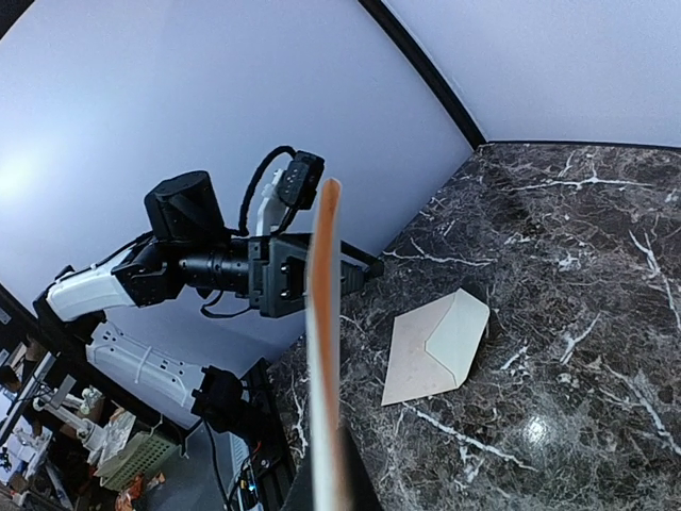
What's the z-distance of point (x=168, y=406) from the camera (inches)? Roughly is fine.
approximately 29 inches
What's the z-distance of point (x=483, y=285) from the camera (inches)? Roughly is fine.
approximately 19 inches
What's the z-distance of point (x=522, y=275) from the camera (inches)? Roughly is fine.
approximately 17 inches
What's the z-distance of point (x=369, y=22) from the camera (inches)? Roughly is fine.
approximately 27 inches
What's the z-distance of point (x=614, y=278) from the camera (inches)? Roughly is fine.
approximately 13 inches
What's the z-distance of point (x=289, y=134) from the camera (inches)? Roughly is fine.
approximately 27 inches
